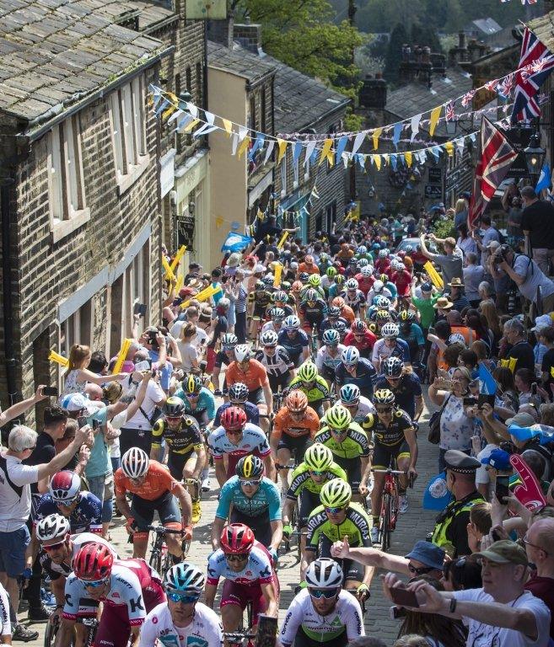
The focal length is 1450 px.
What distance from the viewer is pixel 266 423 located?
1659cm

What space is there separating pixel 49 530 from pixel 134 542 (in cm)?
255

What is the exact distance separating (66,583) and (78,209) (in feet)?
33.0

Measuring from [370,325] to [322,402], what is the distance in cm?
458

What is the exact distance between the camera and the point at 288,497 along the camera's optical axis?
13.4m

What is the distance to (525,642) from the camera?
7.68 meters

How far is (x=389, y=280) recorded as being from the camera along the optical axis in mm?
27750

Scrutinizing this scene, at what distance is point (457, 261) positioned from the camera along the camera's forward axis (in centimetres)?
2445

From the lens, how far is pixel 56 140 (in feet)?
59.9

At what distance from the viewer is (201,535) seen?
15305mm

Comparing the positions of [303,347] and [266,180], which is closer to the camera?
[303,347]

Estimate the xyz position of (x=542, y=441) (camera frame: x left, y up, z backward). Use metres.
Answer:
(-2.09, -0.93, -11.45)

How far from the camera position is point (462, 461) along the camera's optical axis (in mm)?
11266

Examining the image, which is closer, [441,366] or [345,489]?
[345,489]

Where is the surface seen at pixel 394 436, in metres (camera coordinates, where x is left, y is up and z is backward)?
(-1.23, -1.19, -15.30)

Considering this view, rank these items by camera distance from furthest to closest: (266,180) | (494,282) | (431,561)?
1. (266,180)
2. (494,282)
3. (431,561)

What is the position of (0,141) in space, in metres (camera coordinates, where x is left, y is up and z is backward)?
(2.98, 1.97, -15.66)

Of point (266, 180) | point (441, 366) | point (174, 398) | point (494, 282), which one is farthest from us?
point (266, 180)

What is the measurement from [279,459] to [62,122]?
5.71 metres

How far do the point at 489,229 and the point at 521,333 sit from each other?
9.59m

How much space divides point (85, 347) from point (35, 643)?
447 cm

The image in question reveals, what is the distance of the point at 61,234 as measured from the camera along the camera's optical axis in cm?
1805

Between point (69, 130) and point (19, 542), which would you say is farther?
point (69, 130)
